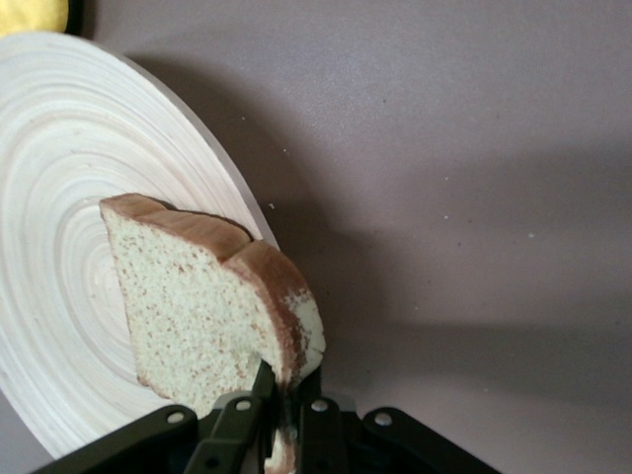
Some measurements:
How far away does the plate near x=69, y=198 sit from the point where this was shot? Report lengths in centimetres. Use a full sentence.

Seen from the camera, the plate near x=69, y=198 lies at a depth of 22.3 centimetres.

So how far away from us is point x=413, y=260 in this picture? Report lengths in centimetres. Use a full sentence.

From the viewpoint of this photo, point x=413, y=260 is 17.8 centimetres away.

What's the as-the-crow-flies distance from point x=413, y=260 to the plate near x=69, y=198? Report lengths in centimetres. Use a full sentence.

In the real scene, point x=413, y=260 and the plate near x=69, y=198 are separated by 19.9 centimetres, point to point.

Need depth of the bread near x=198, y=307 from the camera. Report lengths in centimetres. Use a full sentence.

Relative to the camera, the bread near x=198, y=307 sits at a depth of 15.9 centimetres.

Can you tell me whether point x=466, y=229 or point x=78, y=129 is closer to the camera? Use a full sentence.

From the camera's viewpoint, the closer of point x=466, y=229 and point x=78, y=129 is point x=466, y=229.

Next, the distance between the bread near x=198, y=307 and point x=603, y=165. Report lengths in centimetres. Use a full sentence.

A straight line from the bread near x=198, y=307 to point x=603, y=165 would be 16.7 centimetres long.

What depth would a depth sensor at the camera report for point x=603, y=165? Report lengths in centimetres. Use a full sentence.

In this image, the depth of point x=603, y=165 is roughly 14.1 centimetres.

